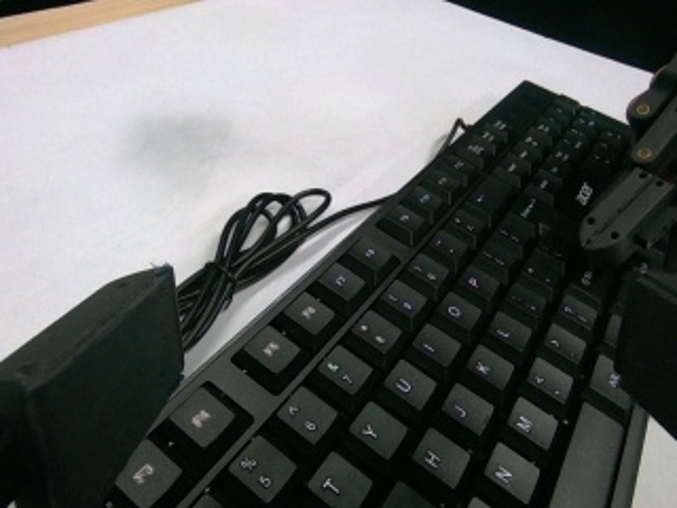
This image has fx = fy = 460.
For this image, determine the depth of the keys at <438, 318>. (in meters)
0.168 m, roughly.
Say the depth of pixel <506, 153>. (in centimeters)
Pixel <506, 153> sits about 25.7 cm away.
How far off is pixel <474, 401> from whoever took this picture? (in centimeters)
Maybe 14.5 cm.
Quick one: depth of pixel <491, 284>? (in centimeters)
Its depth is about 18.1 cm.
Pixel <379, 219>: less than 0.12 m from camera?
no
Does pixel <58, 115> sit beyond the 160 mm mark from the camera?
yes
